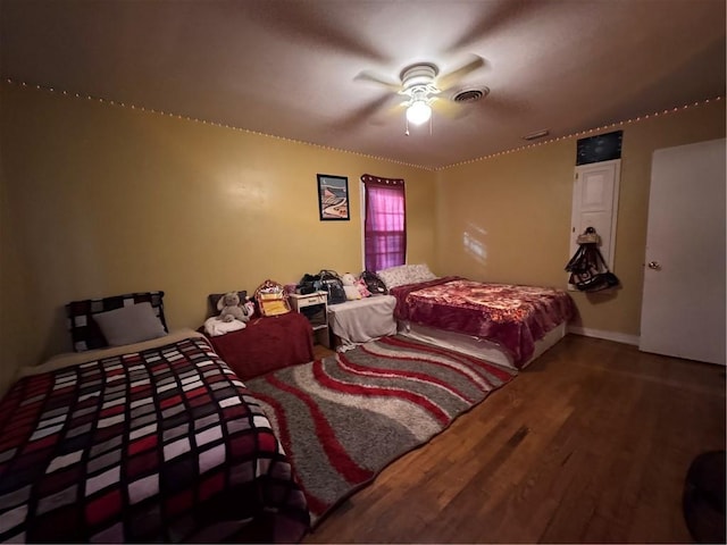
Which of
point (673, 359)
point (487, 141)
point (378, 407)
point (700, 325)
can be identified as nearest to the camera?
point (700, 325)

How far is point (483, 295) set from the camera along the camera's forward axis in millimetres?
3146

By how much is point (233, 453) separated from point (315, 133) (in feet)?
9.12

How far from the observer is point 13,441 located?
1.10 meters

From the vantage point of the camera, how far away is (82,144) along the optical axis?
2.13 meters

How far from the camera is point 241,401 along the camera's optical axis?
132 centimetres

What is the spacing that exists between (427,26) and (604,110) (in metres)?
2.05

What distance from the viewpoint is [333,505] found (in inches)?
50.1

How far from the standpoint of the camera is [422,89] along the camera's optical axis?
1.97 meters

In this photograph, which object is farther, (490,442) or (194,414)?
(490,442)

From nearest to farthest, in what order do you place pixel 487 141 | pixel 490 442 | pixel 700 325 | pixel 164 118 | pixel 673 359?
1. pixel 700 325
2. pixel 673 359
3. pixel 490 442
4. pixel 164 118
5. pixel 487 141

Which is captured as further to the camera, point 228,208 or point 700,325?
point 228,208

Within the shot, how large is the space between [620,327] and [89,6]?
180 inches

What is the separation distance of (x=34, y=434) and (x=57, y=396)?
1.17ft

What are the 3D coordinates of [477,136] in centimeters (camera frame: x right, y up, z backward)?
(122, 145, -312)

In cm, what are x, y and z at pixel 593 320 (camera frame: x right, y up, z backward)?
(252, -53, -319)

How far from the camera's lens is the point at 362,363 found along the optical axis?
2678 millimetres

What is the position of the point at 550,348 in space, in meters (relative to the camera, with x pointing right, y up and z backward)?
(1.89, -0.76, -2.95)

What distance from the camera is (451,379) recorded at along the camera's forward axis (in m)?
2.34

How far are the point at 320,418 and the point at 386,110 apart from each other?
240 centimetres

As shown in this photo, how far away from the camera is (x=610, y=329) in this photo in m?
3.06

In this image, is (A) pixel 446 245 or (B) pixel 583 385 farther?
(A) pixel 446 245

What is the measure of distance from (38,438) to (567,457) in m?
2.31
